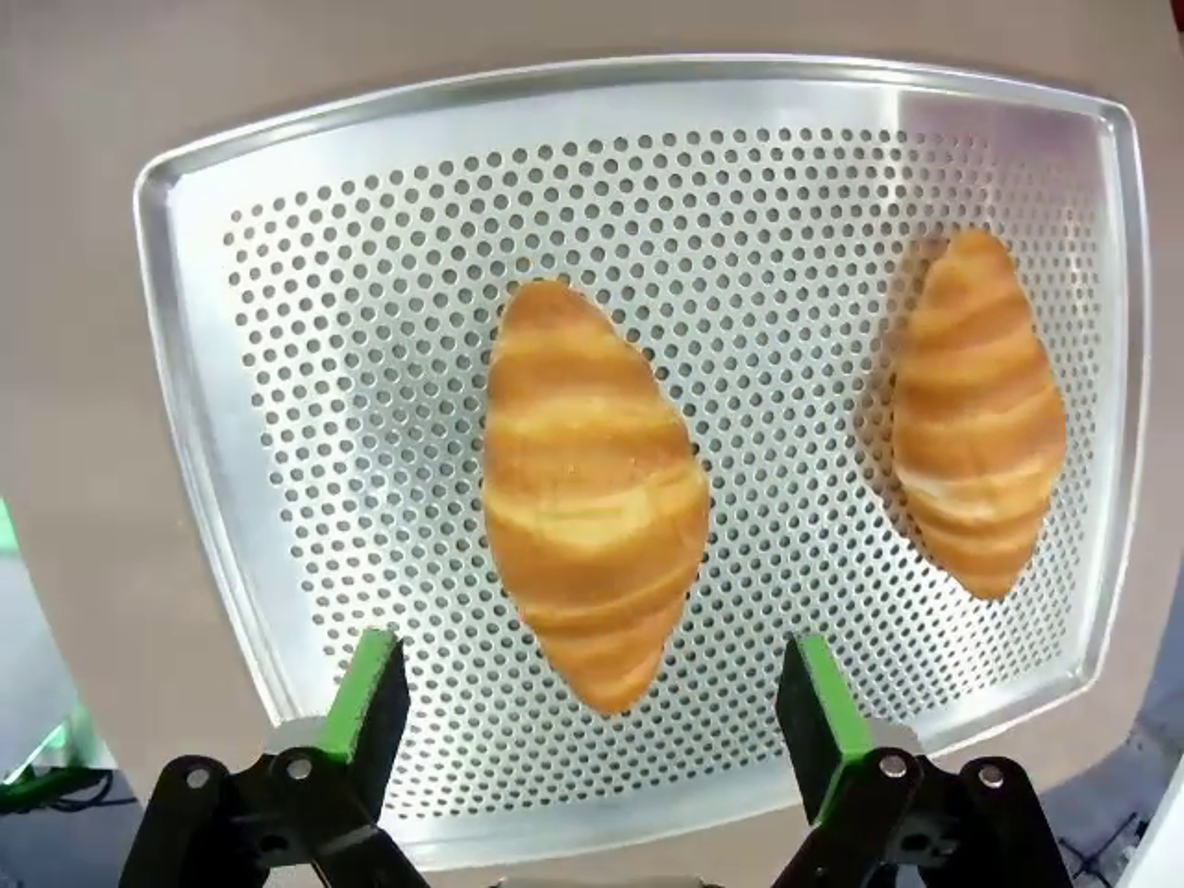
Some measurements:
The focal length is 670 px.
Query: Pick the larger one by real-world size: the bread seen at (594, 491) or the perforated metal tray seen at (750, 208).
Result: the perforated metal tray
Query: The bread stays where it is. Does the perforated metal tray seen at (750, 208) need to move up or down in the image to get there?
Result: down
